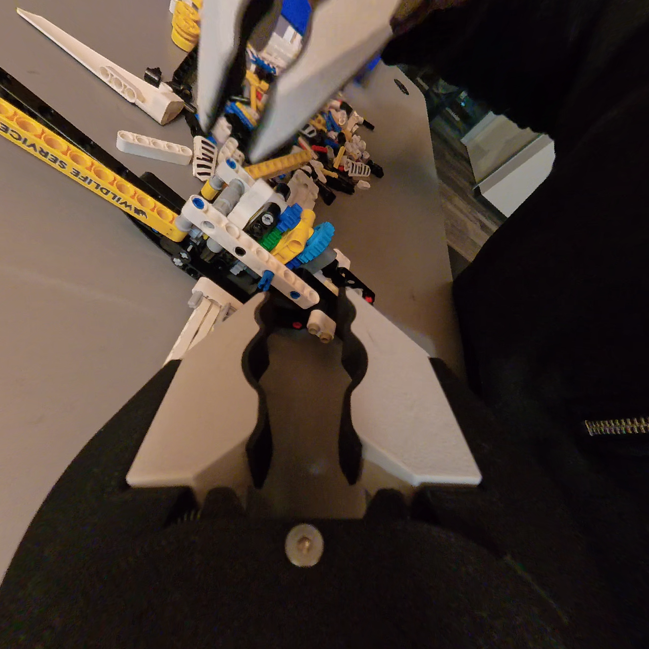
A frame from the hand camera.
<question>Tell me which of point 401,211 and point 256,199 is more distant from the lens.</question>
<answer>point 401,211</answer>
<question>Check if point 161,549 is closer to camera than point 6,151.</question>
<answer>yes</answer>
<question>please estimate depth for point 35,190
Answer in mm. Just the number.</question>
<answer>137</answer>
